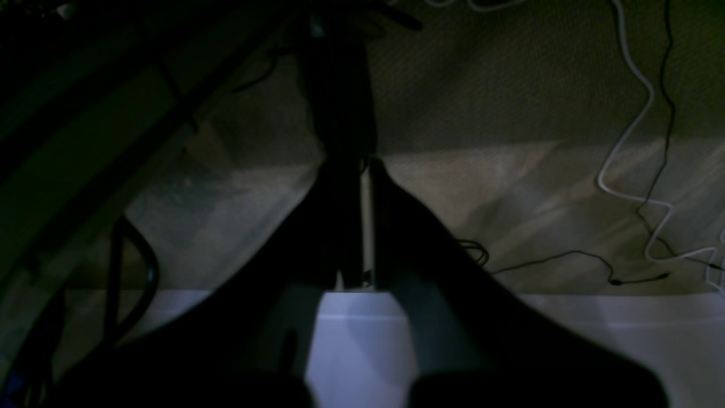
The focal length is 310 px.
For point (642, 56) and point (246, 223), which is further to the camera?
point (246, 223)

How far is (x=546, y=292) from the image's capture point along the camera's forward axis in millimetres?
1082

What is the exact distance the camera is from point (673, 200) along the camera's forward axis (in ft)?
2.396

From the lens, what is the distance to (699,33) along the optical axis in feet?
1.573

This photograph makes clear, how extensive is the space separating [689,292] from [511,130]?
0.981 metres

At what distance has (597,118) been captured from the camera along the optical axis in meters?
0.594

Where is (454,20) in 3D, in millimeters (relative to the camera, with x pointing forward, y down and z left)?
(493, -293, -145)

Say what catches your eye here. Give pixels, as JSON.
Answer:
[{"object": "white cable", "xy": [626, 135]}]

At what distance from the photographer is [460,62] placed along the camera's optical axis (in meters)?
0.538

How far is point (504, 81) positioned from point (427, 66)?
14.3 cm

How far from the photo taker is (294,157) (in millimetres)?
727

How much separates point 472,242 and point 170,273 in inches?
43.50

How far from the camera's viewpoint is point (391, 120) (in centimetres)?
62.8

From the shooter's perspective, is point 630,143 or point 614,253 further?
point 614,253

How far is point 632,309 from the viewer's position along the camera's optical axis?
1072 millimetres

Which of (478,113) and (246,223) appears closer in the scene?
(478,113)

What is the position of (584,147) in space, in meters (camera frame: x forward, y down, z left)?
(0.643, -0.120, -0.461)

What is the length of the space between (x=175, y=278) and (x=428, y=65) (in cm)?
120.8
